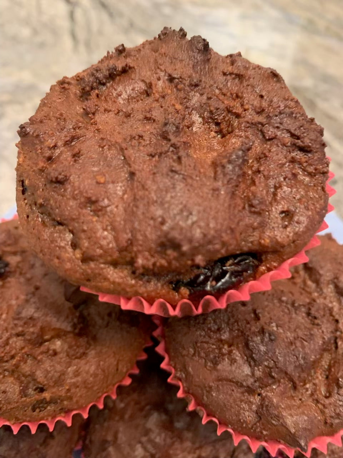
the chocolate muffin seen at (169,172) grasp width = 0.073 metres
